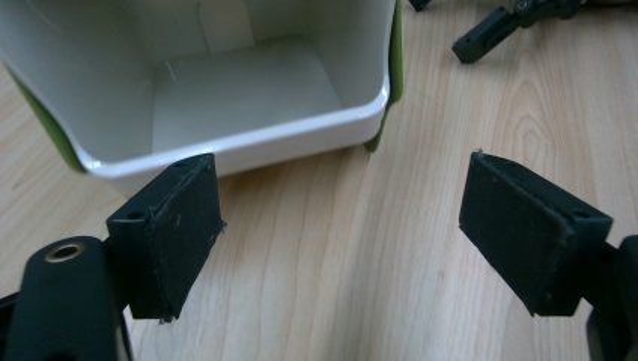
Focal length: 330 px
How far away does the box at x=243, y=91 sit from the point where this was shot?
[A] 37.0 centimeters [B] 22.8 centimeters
B
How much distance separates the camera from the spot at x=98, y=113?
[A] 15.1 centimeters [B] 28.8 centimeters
A
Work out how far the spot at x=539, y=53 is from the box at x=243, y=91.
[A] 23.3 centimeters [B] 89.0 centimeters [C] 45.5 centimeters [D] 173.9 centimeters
A
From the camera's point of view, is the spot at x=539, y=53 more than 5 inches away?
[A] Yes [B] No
A
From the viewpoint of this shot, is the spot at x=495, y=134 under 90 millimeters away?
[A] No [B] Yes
A
